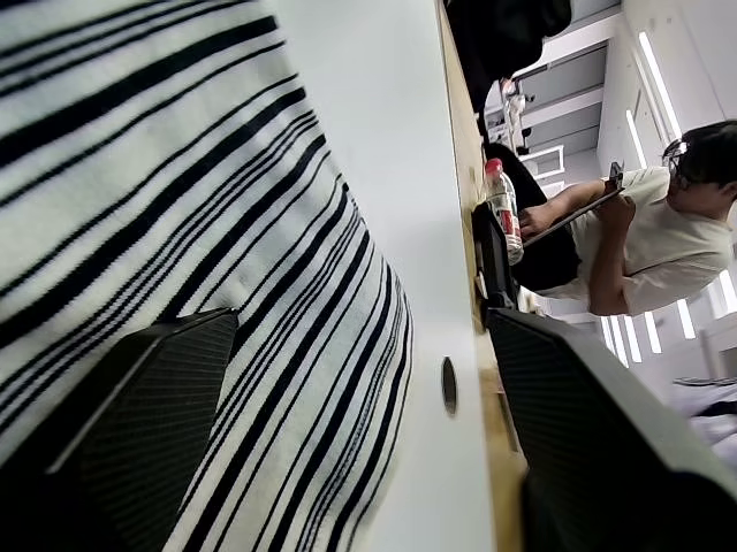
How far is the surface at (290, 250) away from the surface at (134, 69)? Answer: about 6.9 cm
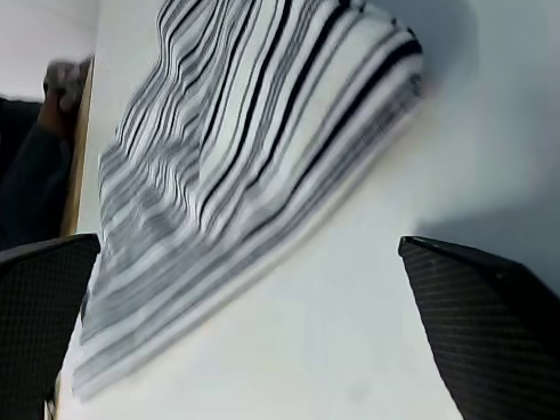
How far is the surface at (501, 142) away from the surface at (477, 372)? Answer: about 5.8 cm
